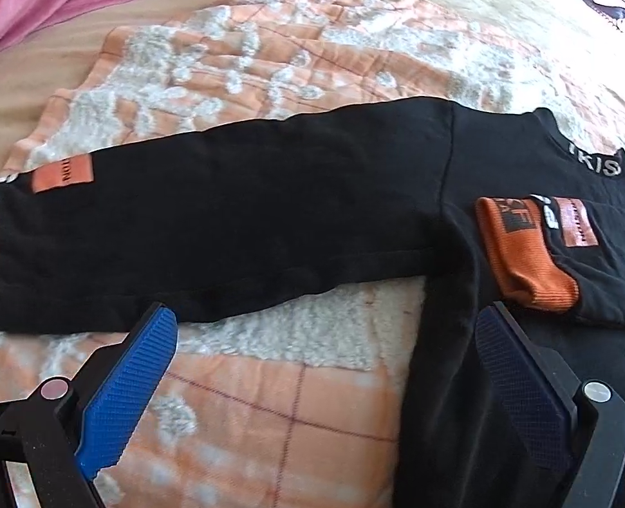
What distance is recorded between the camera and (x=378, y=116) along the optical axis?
27.8 cm

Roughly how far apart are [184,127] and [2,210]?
141mm

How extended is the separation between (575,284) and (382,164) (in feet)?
0.51

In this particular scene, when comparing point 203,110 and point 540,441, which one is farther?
point 203,110

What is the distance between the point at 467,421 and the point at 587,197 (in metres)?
0.27

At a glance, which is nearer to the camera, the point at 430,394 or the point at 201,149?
the point at 430,394

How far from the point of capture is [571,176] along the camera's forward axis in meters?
0.31

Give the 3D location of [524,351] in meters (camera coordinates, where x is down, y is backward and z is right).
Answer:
(0.025, -0.085, 0.051)

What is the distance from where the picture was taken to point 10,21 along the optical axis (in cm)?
25.4

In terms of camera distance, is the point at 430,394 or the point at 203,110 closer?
the point at 430,394

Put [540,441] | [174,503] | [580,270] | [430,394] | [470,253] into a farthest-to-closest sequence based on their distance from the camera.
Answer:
[580,270], [470,253], [430,394], [174,503], [540,441]

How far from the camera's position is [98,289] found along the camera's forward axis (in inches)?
7.01

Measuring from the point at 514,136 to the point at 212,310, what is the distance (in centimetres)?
29.4

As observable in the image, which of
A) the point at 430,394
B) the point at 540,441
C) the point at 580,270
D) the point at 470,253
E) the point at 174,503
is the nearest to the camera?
the point at 540,441

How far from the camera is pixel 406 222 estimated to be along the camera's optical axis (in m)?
0.23

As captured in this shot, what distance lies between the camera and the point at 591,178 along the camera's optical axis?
323mm

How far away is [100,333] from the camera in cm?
17.1

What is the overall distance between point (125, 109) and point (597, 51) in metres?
0.98

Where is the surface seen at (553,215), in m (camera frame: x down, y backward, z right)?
(-0.024, -0.261, 0.183)

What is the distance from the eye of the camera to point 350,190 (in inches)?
9.39

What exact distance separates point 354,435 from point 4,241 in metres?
0.21

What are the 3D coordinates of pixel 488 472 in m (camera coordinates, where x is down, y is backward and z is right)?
(0.110, -0.159, 0.083)

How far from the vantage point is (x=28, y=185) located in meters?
0.20
